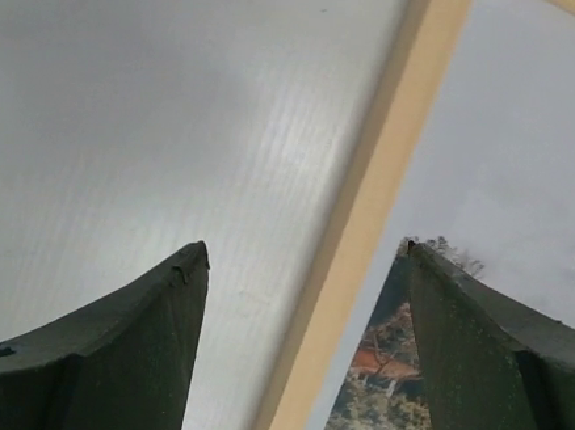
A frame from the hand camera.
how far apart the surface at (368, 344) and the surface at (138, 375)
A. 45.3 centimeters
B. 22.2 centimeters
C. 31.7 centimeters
B.
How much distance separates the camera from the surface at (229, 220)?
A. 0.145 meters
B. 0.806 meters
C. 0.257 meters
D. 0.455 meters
C.
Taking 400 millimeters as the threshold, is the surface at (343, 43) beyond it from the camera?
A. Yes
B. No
B.
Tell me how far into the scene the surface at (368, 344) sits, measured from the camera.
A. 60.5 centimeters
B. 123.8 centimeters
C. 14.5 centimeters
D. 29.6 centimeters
D.
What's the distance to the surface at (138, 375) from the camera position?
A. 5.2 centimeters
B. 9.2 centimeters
B.
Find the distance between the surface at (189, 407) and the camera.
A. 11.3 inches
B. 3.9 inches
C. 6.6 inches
A.
